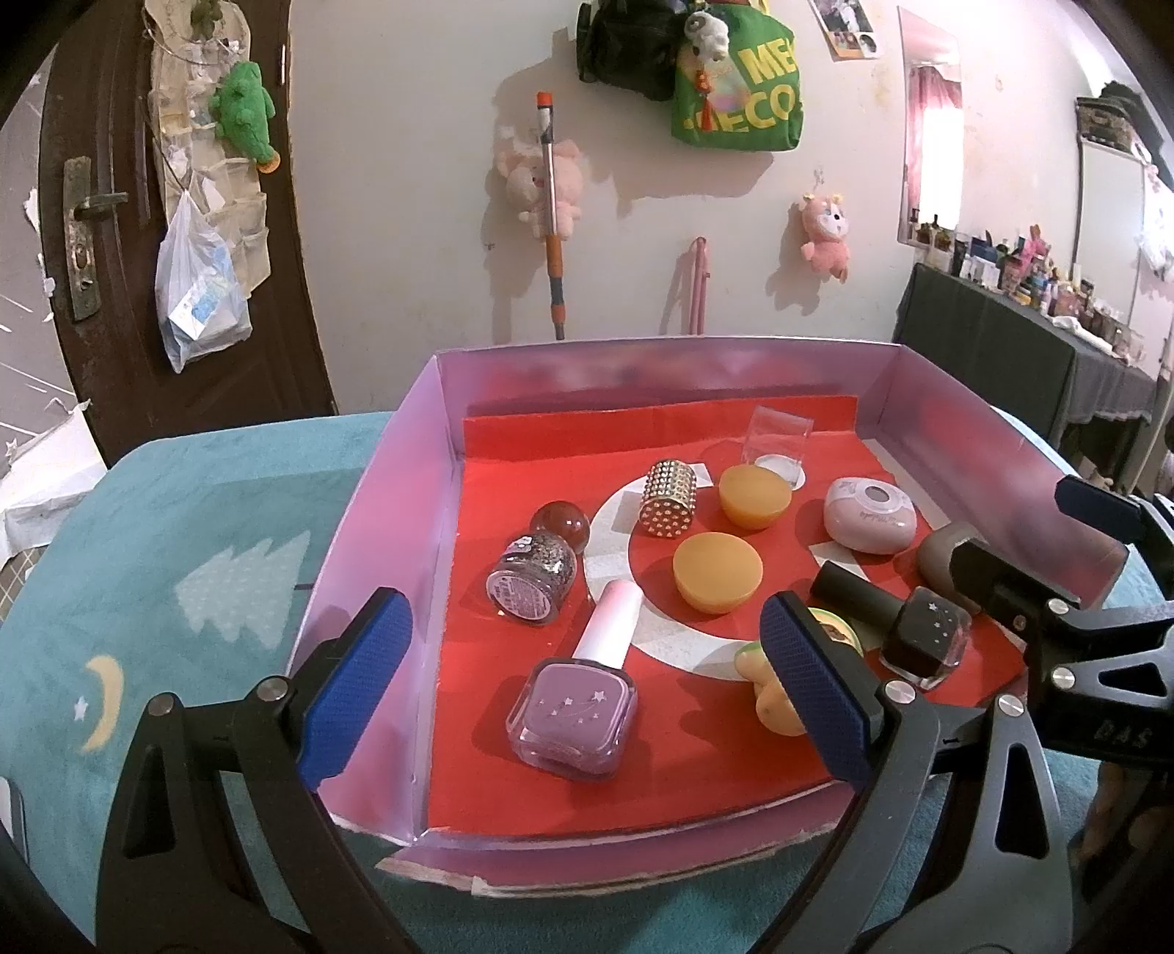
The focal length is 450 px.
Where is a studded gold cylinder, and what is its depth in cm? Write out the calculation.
Position in the image: (670, 485)
Edge pixels: (662, 537), (675, 460)
Size in the image = √((675 - 662)² + (537 - 460)²) = 78 px
Real size ≈ 3.7 cm
Distance = focal length · real size / size in the image = 450 · 3.7 / 78 = 21.3 cm
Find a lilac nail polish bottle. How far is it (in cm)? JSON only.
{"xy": [569, 723], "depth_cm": 11.7}
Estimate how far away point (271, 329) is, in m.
0.868
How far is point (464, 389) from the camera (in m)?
0.243
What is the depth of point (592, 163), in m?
0.918
